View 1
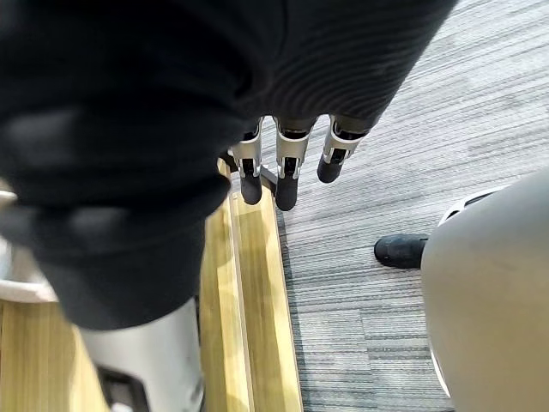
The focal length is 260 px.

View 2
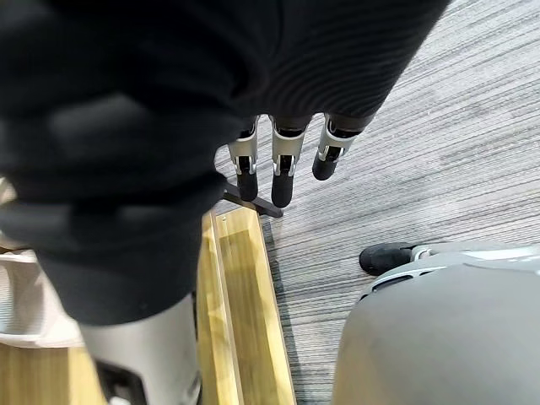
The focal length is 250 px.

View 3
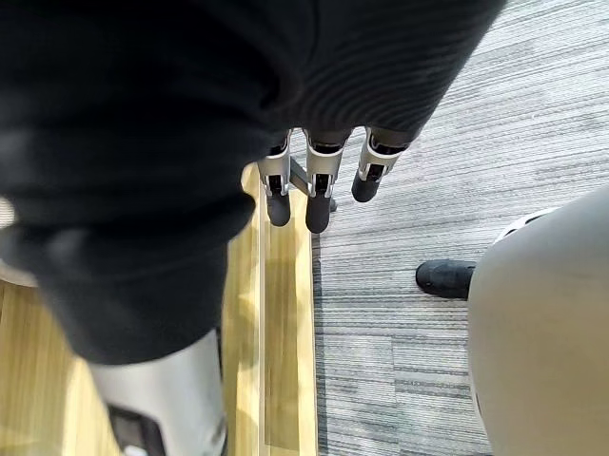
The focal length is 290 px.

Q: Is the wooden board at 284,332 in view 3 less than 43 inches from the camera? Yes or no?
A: yes
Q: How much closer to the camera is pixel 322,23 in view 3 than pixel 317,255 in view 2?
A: 20.7 inches
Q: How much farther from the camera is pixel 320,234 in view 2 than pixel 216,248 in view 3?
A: 20.4 inches
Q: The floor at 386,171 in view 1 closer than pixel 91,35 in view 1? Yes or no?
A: no
